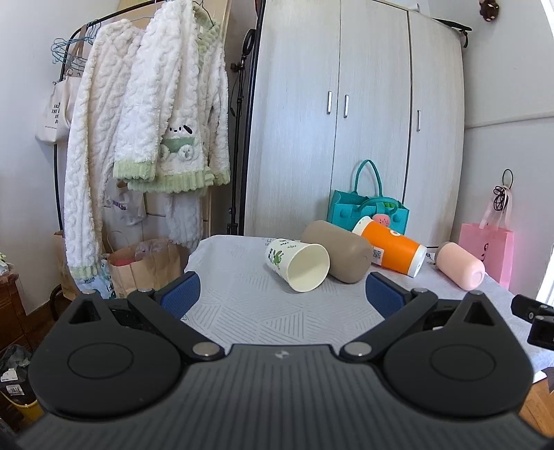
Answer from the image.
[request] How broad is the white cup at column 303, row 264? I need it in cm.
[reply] Around 6.2 centimeters, I'd say.
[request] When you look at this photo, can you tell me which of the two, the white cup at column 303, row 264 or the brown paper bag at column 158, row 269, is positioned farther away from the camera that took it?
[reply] The brown paper bag is the farther one.
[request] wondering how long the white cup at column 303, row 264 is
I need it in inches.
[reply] I'd guess 3.6 inches.
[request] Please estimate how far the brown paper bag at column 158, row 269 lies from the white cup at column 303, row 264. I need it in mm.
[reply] roughly 768 millimeters
